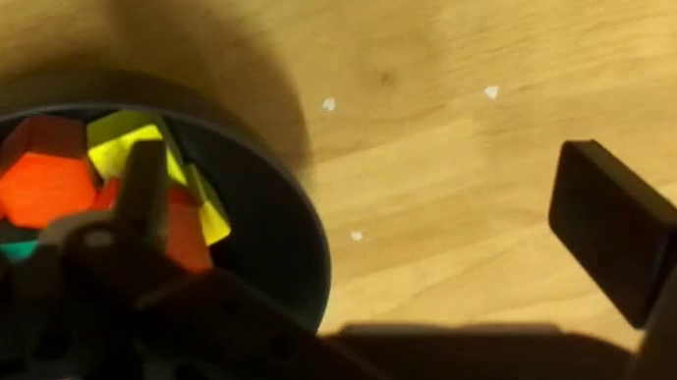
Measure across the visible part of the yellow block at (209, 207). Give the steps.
True size: about 3.2 cm
Edges: (197, 167), (219, 240)
Apparent size = sqrt((219 - 197)^2 + (240 - 167)^2) = 76 px
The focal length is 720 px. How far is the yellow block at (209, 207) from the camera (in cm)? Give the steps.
Distance from the camera = focal length * true size / apparent size = 720 * 3.2 / 76 = 30.3 cm
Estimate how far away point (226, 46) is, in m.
0.29
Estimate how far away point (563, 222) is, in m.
0.16
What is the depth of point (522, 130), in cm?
33.0
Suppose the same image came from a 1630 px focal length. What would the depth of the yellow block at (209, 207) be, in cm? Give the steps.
Distance from the camera = focal length * true size / apparent size = 1630 * 3.2 / 76 = 68.6 cm
